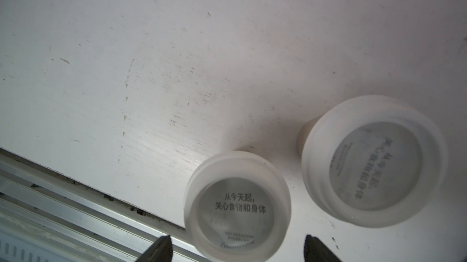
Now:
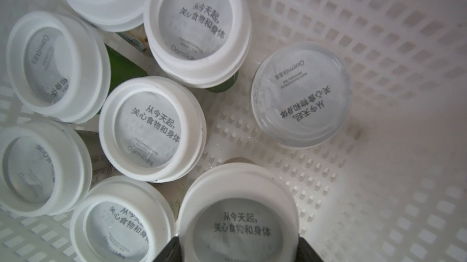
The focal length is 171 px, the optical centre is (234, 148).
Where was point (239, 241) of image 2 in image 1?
moved
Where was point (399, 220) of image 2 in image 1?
out of view
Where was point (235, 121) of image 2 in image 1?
out of view
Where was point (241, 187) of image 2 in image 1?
moved
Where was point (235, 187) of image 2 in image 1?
moved
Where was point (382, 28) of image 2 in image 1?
out of view
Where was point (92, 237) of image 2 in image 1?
out of view
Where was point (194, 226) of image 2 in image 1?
moved
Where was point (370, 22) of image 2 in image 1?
out of view
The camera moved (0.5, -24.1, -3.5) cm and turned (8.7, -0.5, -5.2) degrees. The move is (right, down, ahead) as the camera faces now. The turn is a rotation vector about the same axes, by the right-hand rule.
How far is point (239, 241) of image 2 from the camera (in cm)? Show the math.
Match in image 1: it moved, so can't triangulate
Estimated depth ≈ 8.2 cm
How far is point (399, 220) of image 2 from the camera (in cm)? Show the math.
Match in image 1: out of view, so can't triangulate
Estimated depth ≈ 12.4 cm
